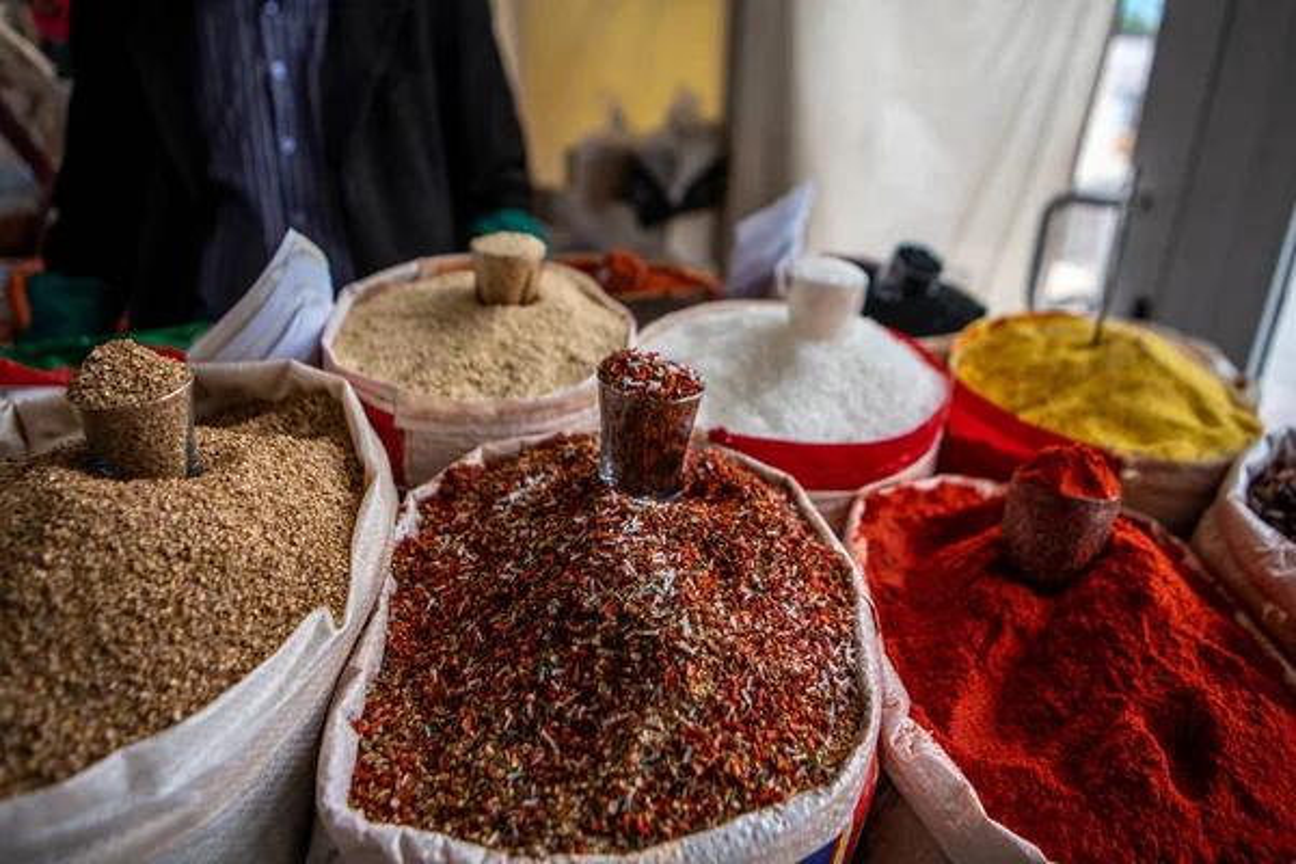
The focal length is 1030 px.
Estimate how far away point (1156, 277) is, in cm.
146.0
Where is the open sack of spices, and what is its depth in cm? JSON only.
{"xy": [610, 659], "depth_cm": 67.8}
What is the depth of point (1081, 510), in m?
0.81
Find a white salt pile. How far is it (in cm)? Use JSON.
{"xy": [802, 376], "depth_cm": 98.1}
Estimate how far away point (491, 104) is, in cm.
139.7
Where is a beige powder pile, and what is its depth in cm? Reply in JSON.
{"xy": [480, 340], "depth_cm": 94.6}
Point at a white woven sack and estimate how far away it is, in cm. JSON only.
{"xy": [456, 420], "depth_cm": 86.1}
